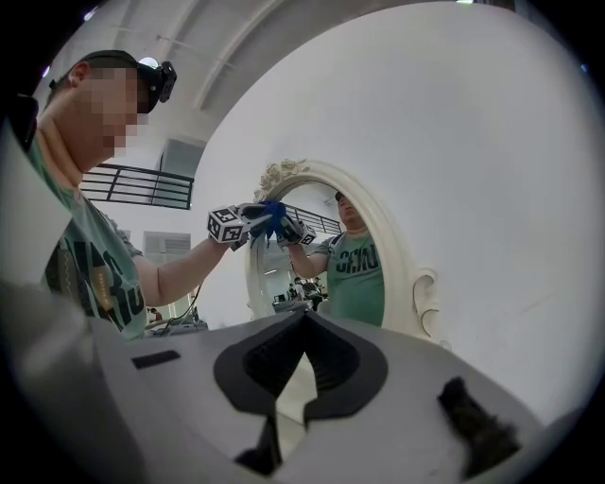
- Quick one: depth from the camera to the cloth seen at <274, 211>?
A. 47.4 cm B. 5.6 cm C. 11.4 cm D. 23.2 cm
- A.
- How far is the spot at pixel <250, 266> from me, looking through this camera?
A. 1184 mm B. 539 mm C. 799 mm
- B.
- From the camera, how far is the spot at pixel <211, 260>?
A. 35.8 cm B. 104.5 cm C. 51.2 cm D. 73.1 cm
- A.
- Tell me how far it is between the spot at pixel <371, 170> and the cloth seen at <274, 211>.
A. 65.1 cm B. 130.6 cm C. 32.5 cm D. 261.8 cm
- C.
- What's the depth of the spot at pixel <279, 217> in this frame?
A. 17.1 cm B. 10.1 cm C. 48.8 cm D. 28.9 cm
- C.
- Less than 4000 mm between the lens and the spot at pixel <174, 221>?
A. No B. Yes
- B.
